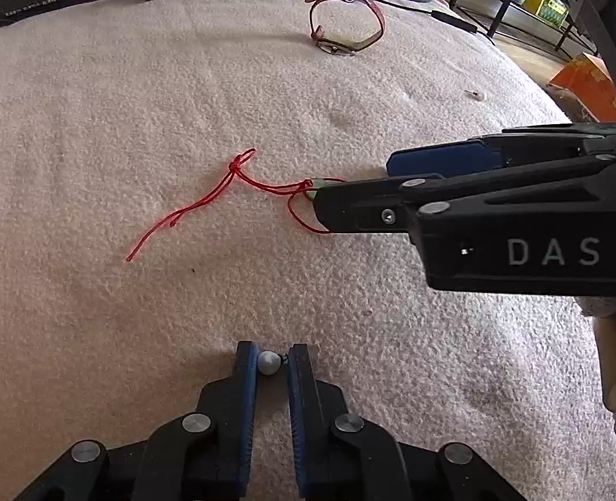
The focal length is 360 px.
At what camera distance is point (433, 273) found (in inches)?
3.15

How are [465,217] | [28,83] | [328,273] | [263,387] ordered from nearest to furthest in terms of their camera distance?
[465,217] → [263,387] → [328,273] → [28,83]

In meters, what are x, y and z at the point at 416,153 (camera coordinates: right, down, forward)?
(0.054, -0.048, 0.166)

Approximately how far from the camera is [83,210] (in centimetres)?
13.3

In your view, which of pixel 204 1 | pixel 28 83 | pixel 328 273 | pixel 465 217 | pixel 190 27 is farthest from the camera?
pixel 204 1

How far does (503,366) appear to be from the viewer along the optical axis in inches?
5.53

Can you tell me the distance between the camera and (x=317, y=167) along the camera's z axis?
0.174m

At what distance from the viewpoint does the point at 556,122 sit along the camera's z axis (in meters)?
0.304

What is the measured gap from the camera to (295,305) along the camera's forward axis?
0.134 m

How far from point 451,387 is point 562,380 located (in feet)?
0.263

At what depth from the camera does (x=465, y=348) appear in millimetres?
141

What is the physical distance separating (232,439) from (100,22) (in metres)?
0.326

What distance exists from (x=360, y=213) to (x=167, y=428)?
0.091 m

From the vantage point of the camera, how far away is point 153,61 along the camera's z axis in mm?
199

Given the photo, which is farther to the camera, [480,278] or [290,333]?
[290,333]

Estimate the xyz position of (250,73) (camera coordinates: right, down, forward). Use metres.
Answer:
(-0.034, -0.114, 0.208)

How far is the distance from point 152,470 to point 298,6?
371 millimetres

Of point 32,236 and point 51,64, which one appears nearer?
point 32,236

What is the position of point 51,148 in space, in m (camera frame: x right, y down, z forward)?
(-0.131, -0.055, 0.146)

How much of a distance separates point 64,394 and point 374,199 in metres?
0.127

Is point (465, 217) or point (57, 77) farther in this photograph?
point (57, 77)

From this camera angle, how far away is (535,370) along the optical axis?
14.4cm

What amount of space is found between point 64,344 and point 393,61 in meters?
0.294
